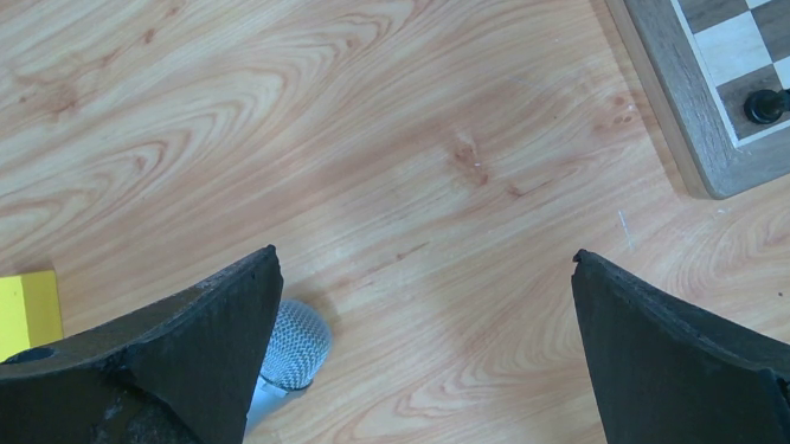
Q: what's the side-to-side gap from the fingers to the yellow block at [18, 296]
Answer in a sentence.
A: To be in line with the yellow block at [18, 296], the fingertips should slide 23.9 cm to the left.
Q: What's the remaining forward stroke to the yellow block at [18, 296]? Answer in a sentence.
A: In the pointing direction, the distance still to close between the jaws and the yellow block at [18, 296] is 6.2 cm.
